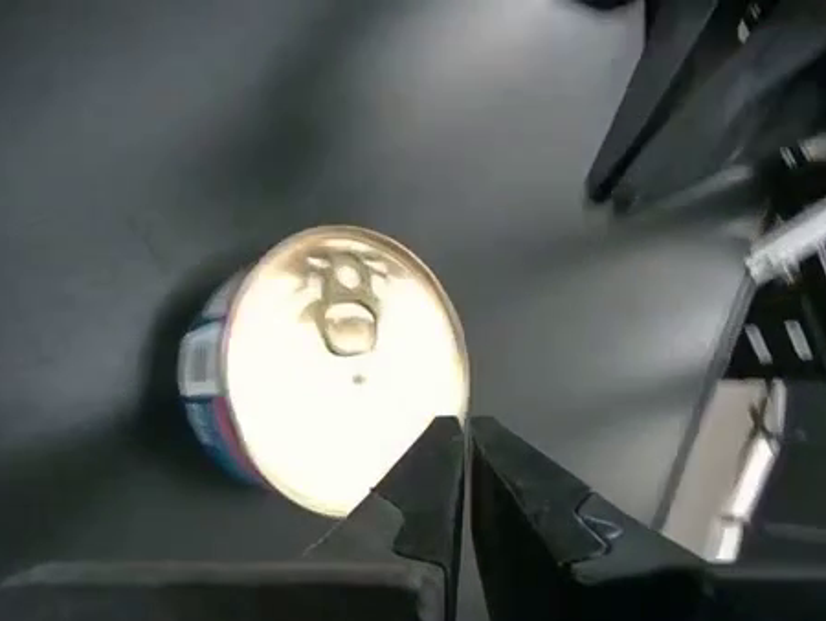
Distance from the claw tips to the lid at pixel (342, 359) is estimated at 6 centimeters.
